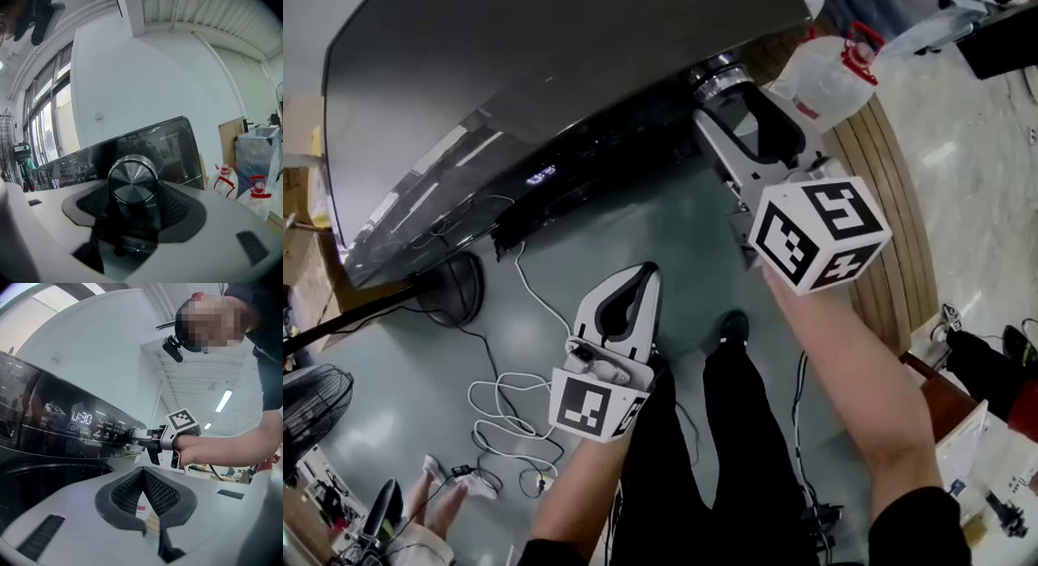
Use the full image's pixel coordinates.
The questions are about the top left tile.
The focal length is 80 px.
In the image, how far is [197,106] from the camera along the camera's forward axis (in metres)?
0.85

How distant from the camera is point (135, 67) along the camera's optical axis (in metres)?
0.83

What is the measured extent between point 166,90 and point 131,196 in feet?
3.41

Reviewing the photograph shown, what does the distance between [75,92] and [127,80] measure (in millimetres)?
780

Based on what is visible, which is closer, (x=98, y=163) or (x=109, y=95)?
(x=98, y=163)

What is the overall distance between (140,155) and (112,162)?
40mm

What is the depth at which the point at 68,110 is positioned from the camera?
1256 mm

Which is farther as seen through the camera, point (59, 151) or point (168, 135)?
point (59, 151)

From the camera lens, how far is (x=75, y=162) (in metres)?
0.11

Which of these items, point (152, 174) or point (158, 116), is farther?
point (158, 116)

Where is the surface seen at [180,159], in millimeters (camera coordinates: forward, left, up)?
(110, -54, -25)

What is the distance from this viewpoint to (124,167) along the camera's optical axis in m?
0.09

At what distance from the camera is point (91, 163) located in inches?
4.31

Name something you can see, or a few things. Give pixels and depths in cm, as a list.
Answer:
- round metal dial [133, 176]: 9.1 cm

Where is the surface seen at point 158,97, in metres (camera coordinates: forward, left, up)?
(0.858, -0.186, 0.485)

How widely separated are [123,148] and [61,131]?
6.647 feet

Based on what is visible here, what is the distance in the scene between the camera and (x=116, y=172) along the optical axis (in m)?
0.09

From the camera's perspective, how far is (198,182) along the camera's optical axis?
0.11 meters
